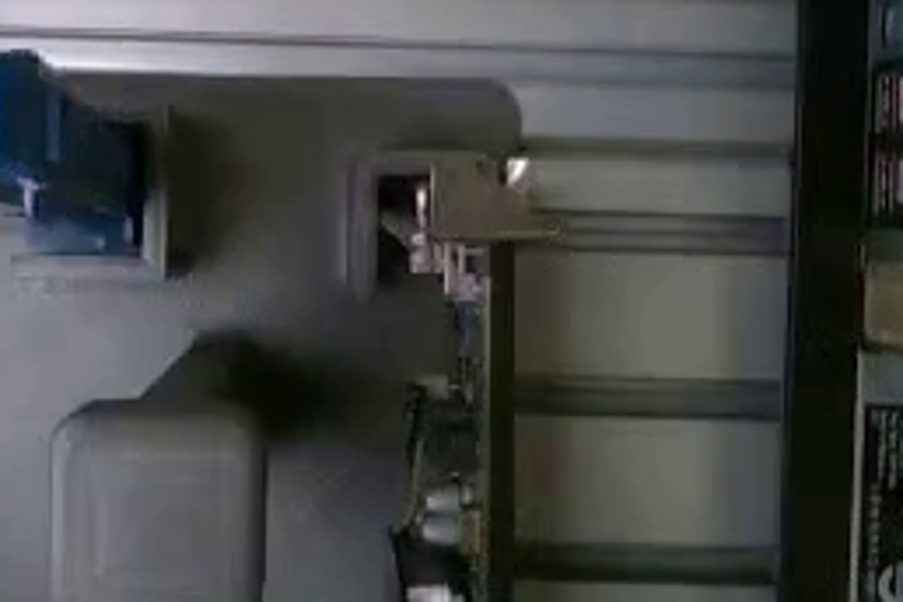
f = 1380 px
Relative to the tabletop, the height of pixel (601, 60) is 0 millimetres.
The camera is 335 millimetres above the tabletop.
